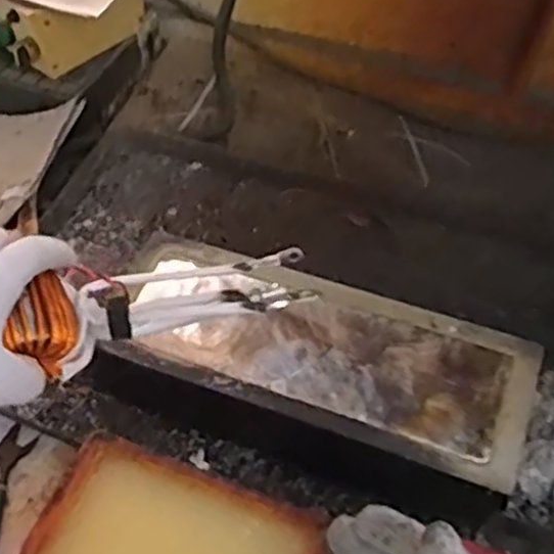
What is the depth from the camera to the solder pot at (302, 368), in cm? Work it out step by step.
Edges: (110, 353), (517, 474)
Real size parallel to the image plane: about 35.7 cm
Size in the image = sqrt((517 - 110)^2 + (474 - 353)^2) = 425 px
Focal length: about 760 px
Depth = focal length * real size / size in the image = 760 * 35.7 / 425 = 63.8 cm
